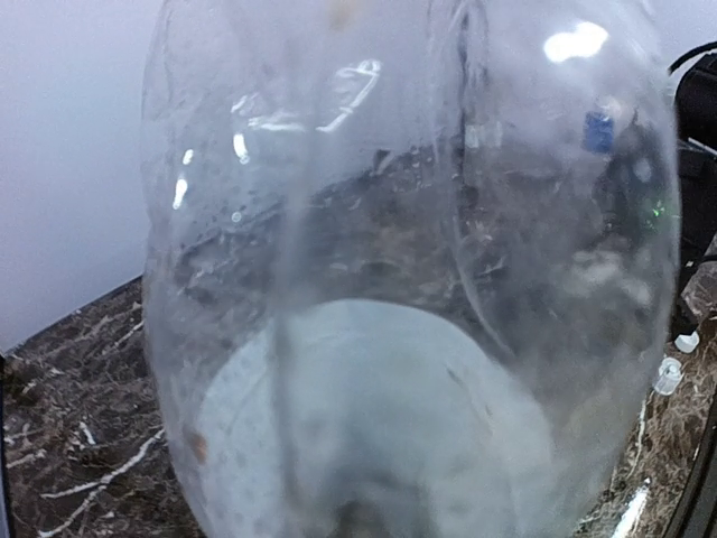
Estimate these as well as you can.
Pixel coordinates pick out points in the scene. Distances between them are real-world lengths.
The distance from the point at column 54, row 98 to the point at column 66, row 313 is 34.0 cm.
As the crow flies, the point at column 87, row 390 to the point at column 22, row 230 is 26.6 cm.
distance from the point at column 53, row 79 to the point at column 56, row 62 is roughly 2.4 cm
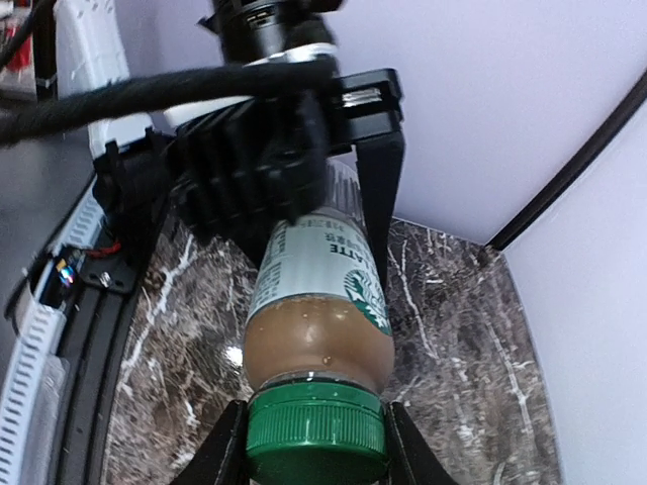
The distance from the point at column 101, row 220 to the point at column 153, row 321 is 16.0 cm.
As the crow flies, the point at column 547, row 304 to the point at column 365, row 396 is 72.4 cm.
distance from the point at column 217, row 445 to the point at column 167, row 39 is roughly 53.0 cm
